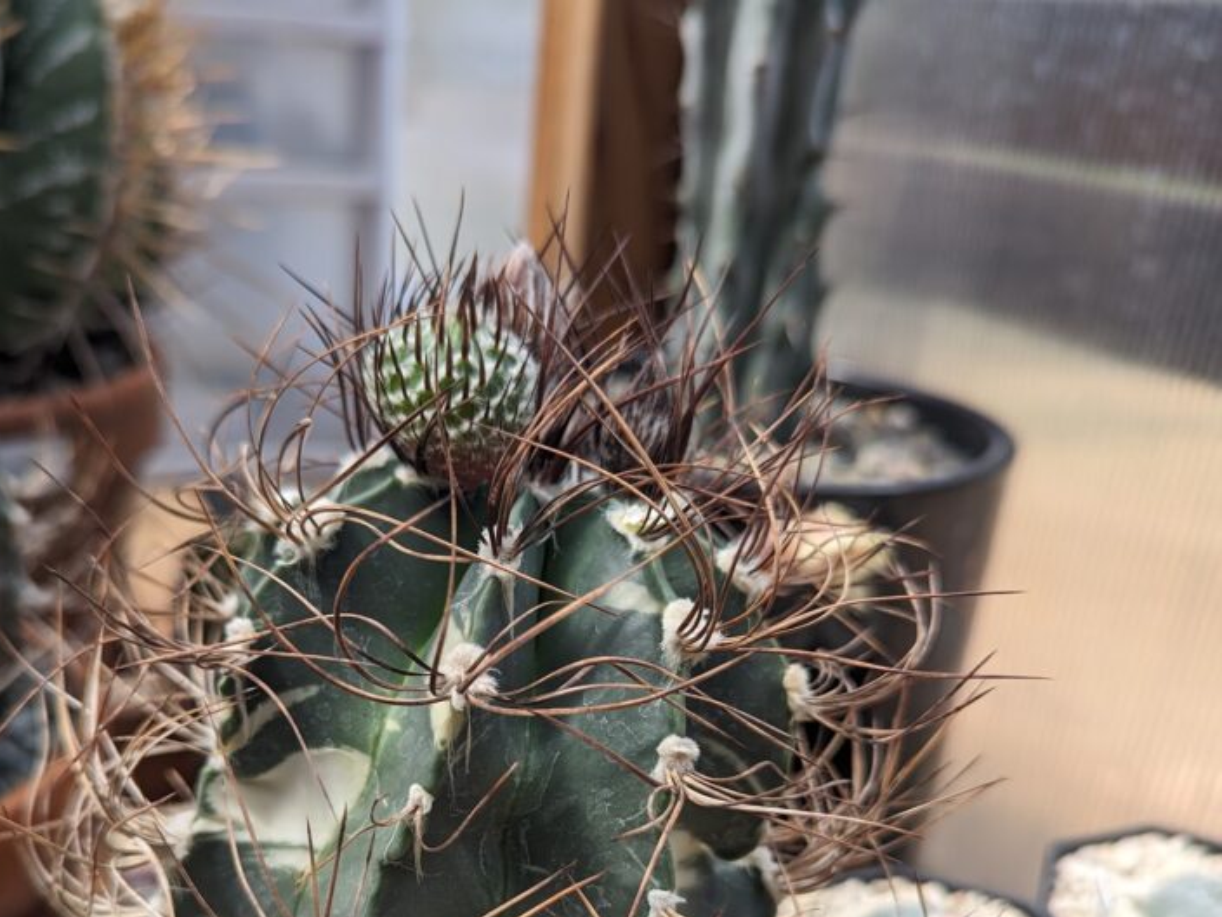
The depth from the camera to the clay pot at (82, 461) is 20 in.
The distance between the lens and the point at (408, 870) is 11 in.
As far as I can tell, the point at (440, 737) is 11 in from the camera.
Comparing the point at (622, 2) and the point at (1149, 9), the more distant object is the point at (622, 2).
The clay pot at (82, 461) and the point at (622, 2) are 9 in apart.
